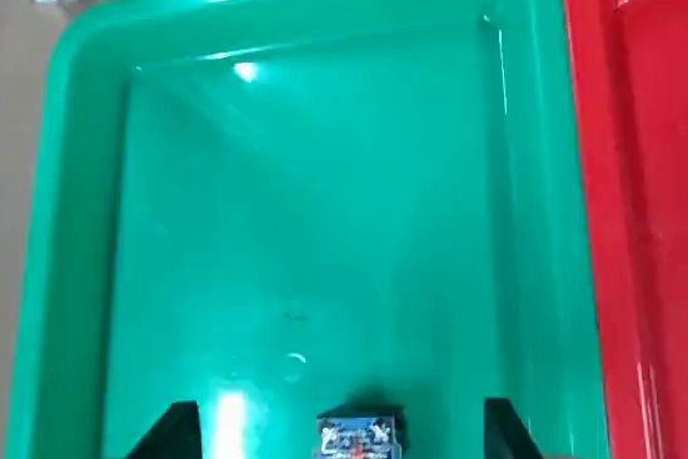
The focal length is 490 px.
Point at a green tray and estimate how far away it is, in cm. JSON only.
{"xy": [121, 257], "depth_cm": 26.2}
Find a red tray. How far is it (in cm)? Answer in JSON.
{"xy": [684, 183], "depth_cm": 20.9}
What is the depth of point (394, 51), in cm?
24.9
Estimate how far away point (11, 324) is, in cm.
27.1
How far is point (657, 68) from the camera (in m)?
0.22
